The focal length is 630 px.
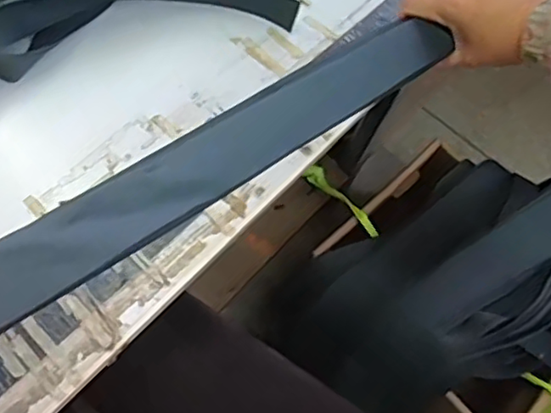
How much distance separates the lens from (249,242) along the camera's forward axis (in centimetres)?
113.5

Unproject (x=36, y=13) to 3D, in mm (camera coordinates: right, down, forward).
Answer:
(-232, -186, 571)

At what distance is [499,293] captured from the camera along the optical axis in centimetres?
102.0

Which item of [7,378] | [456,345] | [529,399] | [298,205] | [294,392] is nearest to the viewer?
[7,378]

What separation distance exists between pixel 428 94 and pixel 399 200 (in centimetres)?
40.5

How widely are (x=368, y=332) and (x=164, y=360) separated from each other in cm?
57.0

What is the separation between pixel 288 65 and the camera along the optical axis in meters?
0.617

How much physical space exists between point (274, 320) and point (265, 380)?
0.552 metres

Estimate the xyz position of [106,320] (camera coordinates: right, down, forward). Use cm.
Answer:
(-13.8, 9.1, 51.3)

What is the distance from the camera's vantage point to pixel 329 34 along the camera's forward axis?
632mm

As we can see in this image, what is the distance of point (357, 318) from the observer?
110.8 centimetres

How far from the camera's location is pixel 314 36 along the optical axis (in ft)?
2.062

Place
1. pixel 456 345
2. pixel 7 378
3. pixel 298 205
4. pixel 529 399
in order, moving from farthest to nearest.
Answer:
pixel 298 205
pixel 529 399
pixel 456 345
pixel 7 378

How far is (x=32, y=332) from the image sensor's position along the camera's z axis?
0.499m

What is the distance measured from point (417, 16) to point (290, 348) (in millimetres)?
763

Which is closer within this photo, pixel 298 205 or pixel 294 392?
pixel 294 392

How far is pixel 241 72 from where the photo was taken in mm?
610

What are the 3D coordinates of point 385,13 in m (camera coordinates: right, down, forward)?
(0.113, -0.201, 0.649)

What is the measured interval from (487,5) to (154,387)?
0.438m

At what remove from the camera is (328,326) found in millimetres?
1130

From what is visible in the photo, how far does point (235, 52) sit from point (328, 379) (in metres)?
0.703

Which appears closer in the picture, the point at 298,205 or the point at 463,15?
the point at 463,15
